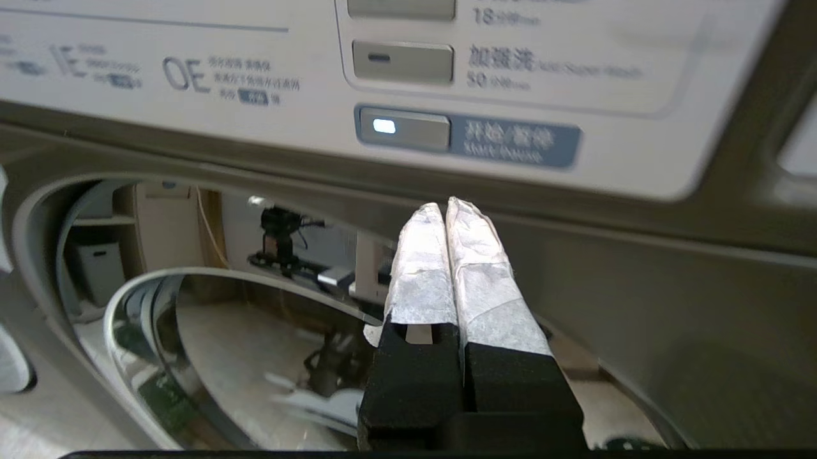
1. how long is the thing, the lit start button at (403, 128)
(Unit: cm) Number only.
3.0
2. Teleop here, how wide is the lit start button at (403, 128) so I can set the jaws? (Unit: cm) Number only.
1.2
